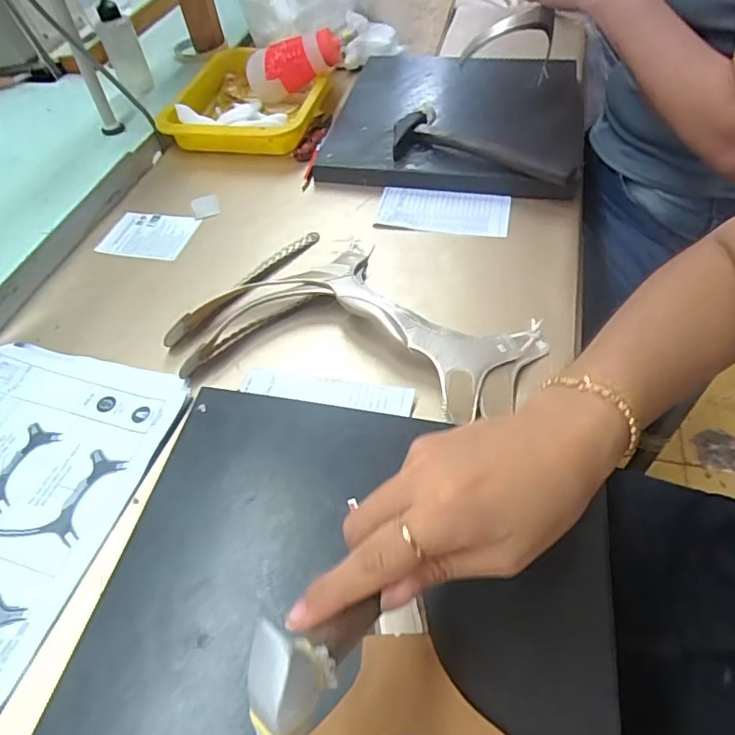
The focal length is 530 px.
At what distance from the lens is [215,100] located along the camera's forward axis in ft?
2.633

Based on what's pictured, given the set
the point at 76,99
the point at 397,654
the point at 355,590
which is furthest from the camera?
the point at 76,99

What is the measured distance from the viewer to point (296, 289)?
0.490 metres

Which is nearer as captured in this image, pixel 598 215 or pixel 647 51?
pixel 647 51

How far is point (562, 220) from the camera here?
55.1 centimetres

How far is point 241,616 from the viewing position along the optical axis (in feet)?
1.035

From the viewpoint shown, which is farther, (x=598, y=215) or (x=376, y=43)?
(x=376, y=43)

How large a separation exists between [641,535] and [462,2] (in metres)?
0.922

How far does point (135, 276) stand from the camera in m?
0.552

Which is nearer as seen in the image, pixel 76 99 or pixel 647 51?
pixel 647 51

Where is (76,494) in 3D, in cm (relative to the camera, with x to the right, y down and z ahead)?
(-21.6, 9.5, 39.4)

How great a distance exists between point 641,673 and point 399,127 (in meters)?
0.571

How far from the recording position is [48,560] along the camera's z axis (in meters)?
0.365

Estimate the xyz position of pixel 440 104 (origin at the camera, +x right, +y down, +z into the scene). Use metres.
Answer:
(0.094, -0.336, 0.678)

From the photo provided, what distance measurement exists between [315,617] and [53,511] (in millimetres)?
270

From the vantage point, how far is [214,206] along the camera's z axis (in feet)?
2.005

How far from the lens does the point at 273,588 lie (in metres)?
0.323

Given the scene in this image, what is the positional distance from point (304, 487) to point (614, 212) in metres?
0.554

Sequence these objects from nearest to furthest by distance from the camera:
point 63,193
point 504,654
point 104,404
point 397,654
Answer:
1. point 397,654
2. point 504,654
3. point 104,404
4. point 63,193

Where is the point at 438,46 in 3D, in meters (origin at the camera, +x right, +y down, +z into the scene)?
(0.115, -0.518, 0.854)

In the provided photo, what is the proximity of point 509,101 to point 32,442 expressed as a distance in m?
0.652

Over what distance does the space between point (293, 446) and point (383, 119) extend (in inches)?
18.48

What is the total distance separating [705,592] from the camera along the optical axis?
377 mm
